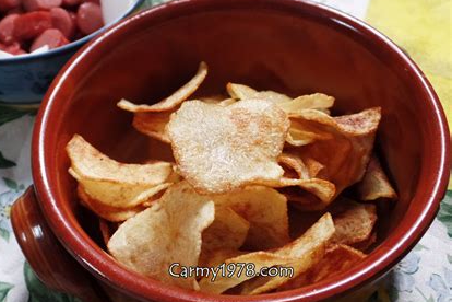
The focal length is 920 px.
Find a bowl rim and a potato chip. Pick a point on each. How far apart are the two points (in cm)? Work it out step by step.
Bowl rim: at (241, 301), depth ≈ 36.7 cm
Potato chip: at (276, 257), depth ≈ 39.2 cm
Difference across the image ≈ 2.2 cm
Depth difference = 39.2 - 36.7 = 2.5 cm
Straight-line distance = sqrt(difference across the image^2 + depth difference^2) = sqrt(2.2^2 + 2.5^2) = 3.3 cm
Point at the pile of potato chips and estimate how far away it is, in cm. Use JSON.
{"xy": [240, 187], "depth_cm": 41.4}
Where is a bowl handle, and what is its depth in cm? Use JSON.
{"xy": [52, 254], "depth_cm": 41.6}
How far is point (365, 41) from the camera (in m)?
0.46
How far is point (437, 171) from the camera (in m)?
0.41
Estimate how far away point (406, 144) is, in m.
0.44
